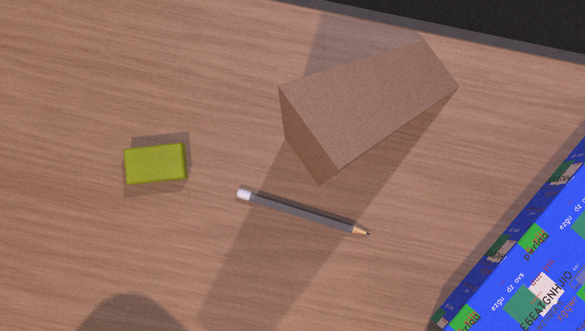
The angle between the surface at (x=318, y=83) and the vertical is 37 deg.
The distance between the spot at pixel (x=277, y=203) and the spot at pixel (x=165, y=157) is 8.9 centimeters.
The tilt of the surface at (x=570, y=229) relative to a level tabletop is 0 deg.
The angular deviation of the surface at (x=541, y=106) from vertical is 90 deg.
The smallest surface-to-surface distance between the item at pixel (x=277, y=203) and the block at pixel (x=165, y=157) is 3.9 centimeters.
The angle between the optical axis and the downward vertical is 5 deg.
